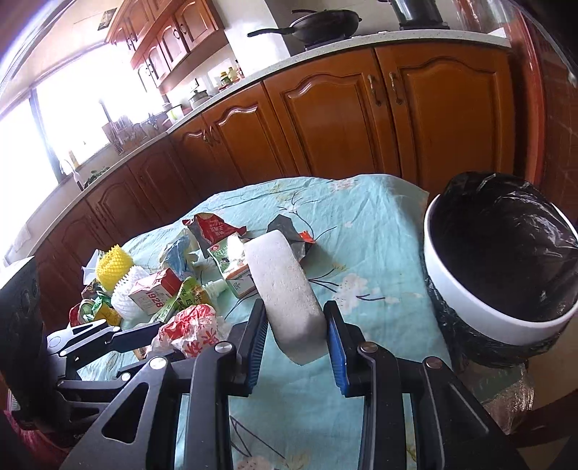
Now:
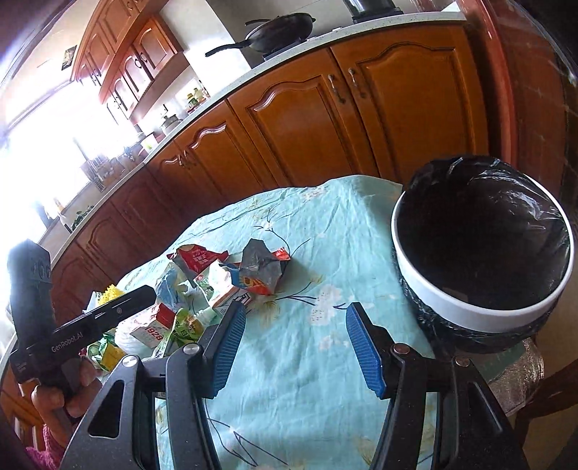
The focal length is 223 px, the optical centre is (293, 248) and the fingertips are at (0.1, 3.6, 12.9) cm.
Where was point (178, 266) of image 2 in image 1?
[193, 233]
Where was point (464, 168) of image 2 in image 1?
[494, 185]
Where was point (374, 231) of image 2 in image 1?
[403, 230]
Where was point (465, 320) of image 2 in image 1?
[486, 325]
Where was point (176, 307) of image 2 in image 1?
[183, 275]
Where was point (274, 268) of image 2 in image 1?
[297, 249]
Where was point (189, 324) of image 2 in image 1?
[196, 294]
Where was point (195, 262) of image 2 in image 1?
[212, 232]
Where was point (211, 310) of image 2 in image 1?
[224, 282]
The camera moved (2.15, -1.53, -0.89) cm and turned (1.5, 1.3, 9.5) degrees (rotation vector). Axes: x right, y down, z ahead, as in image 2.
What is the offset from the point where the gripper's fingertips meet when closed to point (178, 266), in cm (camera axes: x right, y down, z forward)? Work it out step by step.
Same point in image 1: (193, 233)
Lens distortion: too large to triangulate
Depth: about 30.6 cm
Right of the camera: about -17.4 cm
Down from the camera: about 2.7 cm
From the fingertips = (right, down, depth) - fingertips = (-17.4, 2.7, 30.6) - (0.1, 3.6, 12.9) = (-17.5, -0.9, 17.7) cm
Between the fingers? no
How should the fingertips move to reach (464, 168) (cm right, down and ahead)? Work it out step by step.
Same point in image 1: (494, 185)
Lens distortion: too large to triangulate
Depth: about 19.2 cm
Right of the camera: about 20.1 cm
Down from the camera: about -9.4 cm
From the fingertips = (right, down, depth) - fingertips = (20.1, -9.4, 19.2) - (0.1, 3.6, 12.9) = (20.0, -13.0, 6.3) cm
Between the fingers? no
